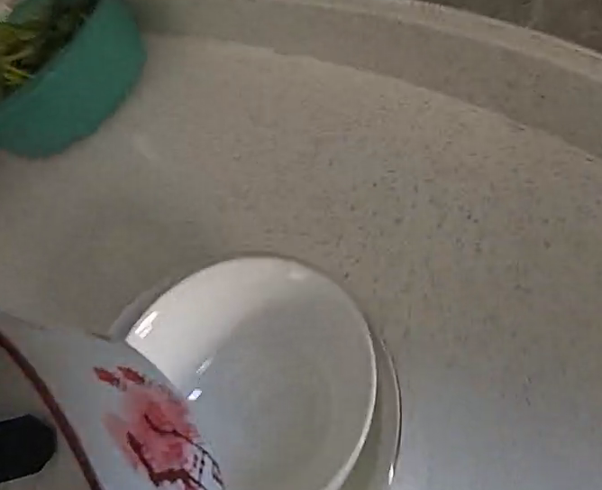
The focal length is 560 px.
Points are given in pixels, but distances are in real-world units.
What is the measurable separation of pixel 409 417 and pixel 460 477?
1.49 inches

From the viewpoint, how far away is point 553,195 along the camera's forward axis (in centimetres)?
28.0

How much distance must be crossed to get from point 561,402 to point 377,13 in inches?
9.44

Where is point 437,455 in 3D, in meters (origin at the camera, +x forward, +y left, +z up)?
(0.232, -0.064, -0.090)

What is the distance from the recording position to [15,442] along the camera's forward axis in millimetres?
134

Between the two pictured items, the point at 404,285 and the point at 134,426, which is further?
the point at 404,285

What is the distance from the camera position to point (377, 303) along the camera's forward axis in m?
0.284

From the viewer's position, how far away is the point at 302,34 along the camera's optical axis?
38.3 cm

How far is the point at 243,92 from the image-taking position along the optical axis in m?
0.405

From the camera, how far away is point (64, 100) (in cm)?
41.0

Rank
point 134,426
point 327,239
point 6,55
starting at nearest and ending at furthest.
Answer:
point 134,426 < point 327,239 < point 6,55

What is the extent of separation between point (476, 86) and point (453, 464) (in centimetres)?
21.4

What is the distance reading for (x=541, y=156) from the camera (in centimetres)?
29.5

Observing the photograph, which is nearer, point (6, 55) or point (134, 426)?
point (134, 426)

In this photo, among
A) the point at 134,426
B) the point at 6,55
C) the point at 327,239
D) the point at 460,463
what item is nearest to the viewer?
the point at 134,426

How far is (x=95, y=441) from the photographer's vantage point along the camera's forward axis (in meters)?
0.084

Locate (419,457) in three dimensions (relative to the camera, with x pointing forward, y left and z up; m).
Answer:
(0.234, -0.056, -0.092)

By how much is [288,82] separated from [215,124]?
0.200 feet

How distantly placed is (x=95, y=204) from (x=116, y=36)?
0.146m

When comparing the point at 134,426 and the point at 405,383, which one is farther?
the point at 405,383

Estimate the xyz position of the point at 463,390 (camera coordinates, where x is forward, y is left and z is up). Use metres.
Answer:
(0.244, -0.077, -0.063)

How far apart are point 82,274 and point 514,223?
286mm

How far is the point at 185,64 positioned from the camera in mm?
453
